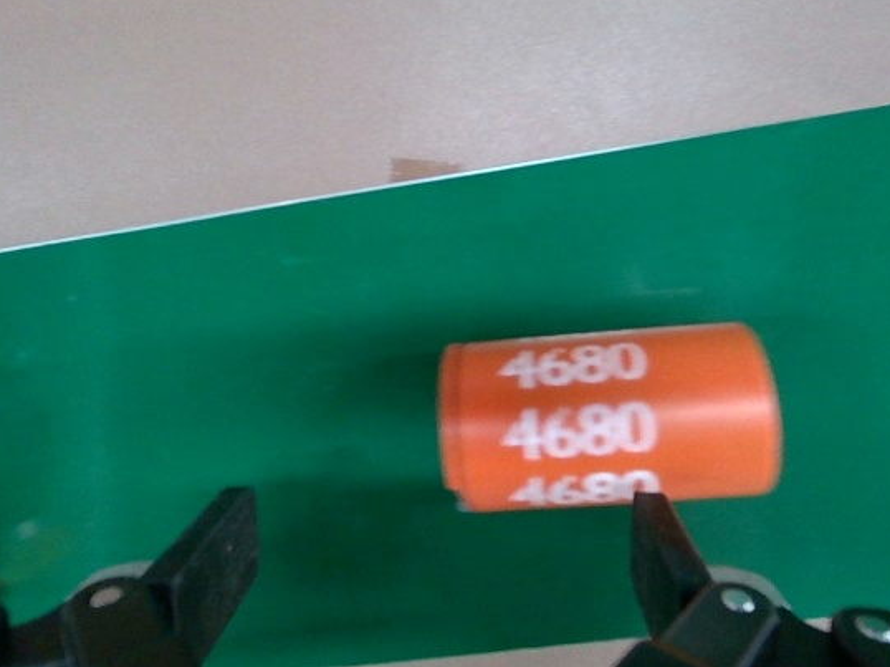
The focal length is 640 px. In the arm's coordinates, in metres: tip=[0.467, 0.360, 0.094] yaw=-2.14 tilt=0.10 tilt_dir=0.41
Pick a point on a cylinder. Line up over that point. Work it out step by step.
Cylinder: pixel (607, 416)
Where the gripper would land: (464, 466)
Offset right in the image ≈ 0.039 m
Offset up in the image ≈ 0.028 m
Image right, in the arm's axes = (cos(yaw), sin(yaw)) = (cos(-2.14), sin(-2.14)) = (-0.539, -0.842)
Image up, in the arm's axes = (-sin(yaw), cos(yaw)) = (0.842, -0.539)
Move = offset right · image right + offset up · image up = 0.039 · (-0.539, -0.842) + 0.028 · (0.842, -0.539) = (0.003, -0.048) m
Target = tip + move = (0.467, 0.360) + (0.003, -0.048) = (0.470, 0.312) m
Length of the move = √(0.003² + (-0.048)²) = 0.048 m
Already lined up (within 0.02 m)? 0.048 ≥ 0.02, so no
